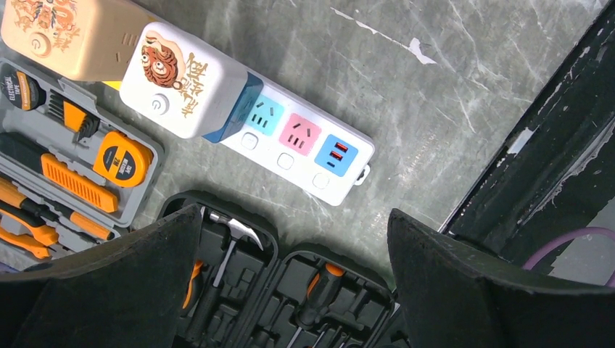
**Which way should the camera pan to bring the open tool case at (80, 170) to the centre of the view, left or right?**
left

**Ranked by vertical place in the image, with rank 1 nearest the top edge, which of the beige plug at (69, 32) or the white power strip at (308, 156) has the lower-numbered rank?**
the beige plug

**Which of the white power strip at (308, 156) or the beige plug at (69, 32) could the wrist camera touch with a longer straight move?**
the white power strip

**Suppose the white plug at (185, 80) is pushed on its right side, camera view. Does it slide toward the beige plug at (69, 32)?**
yes

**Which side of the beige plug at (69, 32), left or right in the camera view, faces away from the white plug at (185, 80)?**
left

